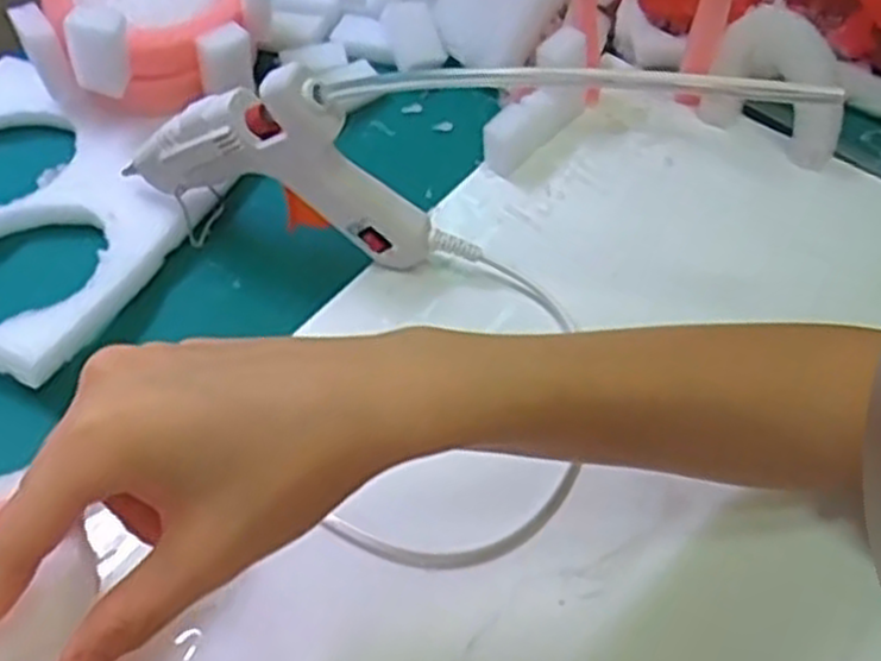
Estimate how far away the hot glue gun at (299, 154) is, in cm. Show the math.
Edge pixels: (140, 146), (434, 245)
Physical span ≈ 14.1 cm
Apparent span = √((434 − 140)² + (245 − 146)²) = 310 px
Focal length ≈ 920 px
Distance from the camera = focal length × physical span / apparent span = 920 × 14.1 / 310 = 41.8 cm
